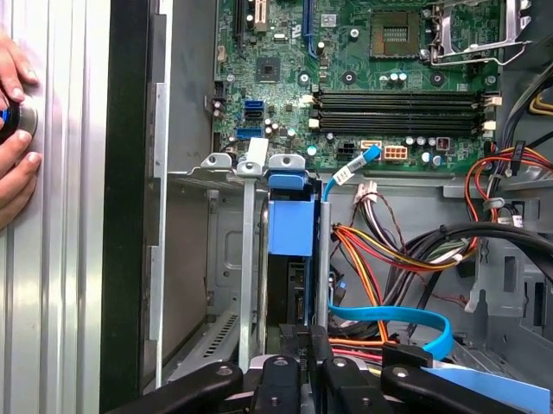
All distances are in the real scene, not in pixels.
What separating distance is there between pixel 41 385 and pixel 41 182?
0.208 meters

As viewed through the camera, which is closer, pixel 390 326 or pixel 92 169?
pixel 390 326

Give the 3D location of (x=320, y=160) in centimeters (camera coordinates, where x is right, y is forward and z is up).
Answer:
(3.8, 30.2, 4.5)

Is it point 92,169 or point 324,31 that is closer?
point 324,31

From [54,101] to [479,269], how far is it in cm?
41.7

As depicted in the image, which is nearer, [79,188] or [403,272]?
[403,272]

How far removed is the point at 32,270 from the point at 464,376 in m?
0.391

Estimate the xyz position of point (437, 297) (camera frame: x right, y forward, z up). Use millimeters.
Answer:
(146, 308, -79)

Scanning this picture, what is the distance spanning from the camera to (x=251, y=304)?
17.0 centimetres

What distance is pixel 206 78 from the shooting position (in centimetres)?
29.2

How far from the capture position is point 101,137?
1.112ft

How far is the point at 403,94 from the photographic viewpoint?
289 mm

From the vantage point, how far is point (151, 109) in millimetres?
156

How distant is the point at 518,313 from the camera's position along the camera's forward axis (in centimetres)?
24.7

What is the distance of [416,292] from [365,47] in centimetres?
22.3

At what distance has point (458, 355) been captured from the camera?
0.885 ft

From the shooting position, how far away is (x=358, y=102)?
293 millimetres
